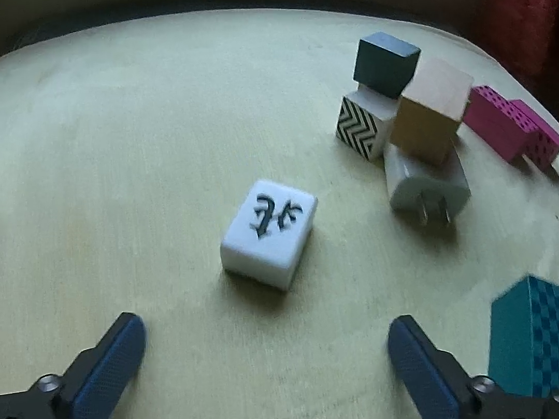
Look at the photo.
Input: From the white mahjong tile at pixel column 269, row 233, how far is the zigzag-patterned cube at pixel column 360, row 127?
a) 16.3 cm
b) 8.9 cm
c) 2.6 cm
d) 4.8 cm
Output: b)
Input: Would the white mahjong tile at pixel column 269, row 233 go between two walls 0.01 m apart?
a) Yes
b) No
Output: b)
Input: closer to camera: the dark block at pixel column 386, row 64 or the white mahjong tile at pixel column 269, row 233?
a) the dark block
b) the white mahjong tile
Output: b)
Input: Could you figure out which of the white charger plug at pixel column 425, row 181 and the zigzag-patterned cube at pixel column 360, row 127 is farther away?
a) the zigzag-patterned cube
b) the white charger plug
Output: a)
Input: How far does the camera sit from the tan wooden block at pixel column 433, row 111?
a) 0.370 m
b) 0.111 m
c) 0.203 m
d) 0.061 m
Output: b)
